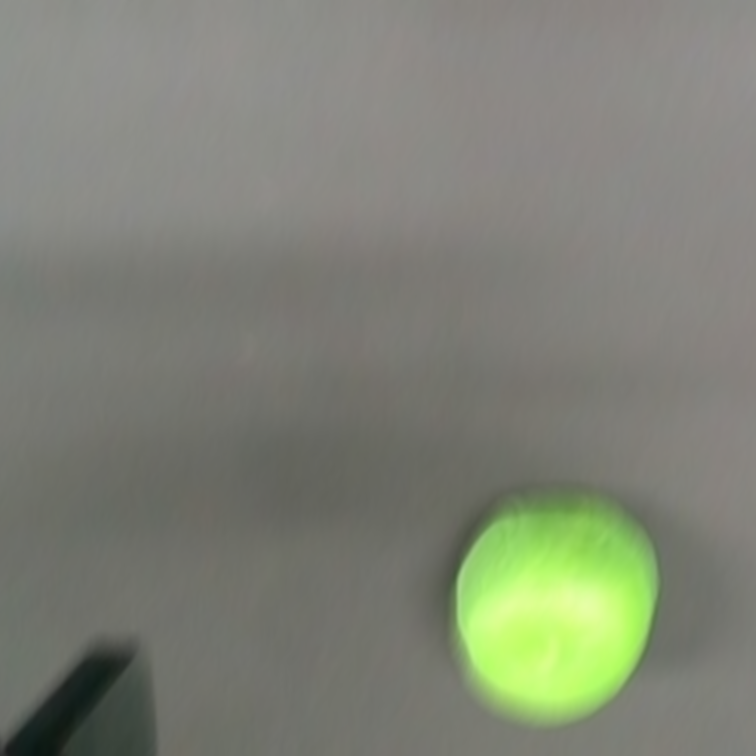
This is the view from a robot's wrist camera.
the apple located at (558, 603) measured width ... 74mm
